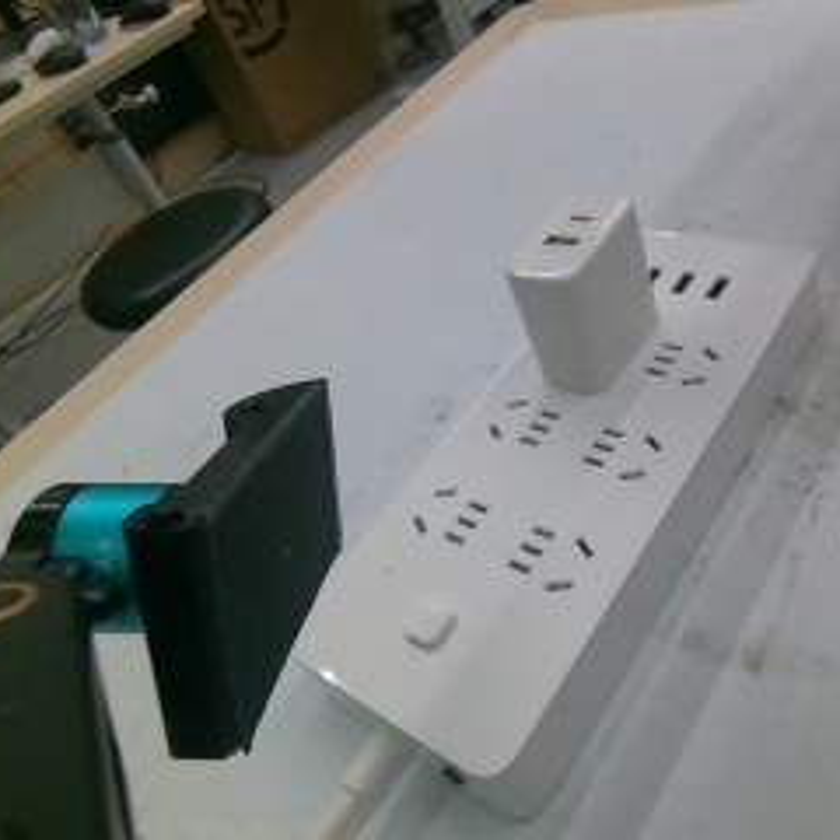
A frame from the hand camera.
With the gripper opened to 20 centimetres, will the power strip @ x=495, y=593 fit between the fingers? yes
How far off is the plug @ x=575, y=271 from the power strip @ x=495, y=593? approx. 9.8 centimetres
how far away is the plug @ x=575, y=271 from the camera in this shot approx. 22.9 centimetres
